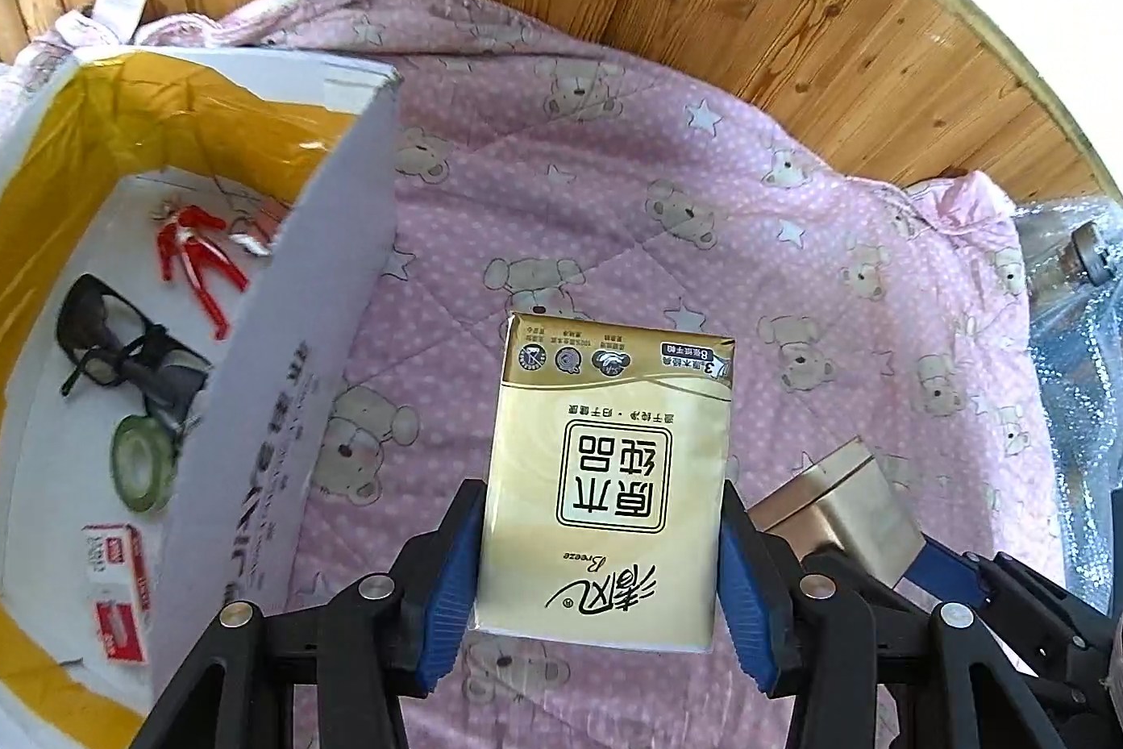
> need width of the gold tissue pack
My estimate is 5.1 centimetres.
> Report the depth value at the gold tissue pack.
I'd say 10.1 centimetres.
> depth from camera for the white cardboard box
The white cardboard box sits about 15.4 centimetres away.
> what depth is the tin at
Around 13.8 centimetres.
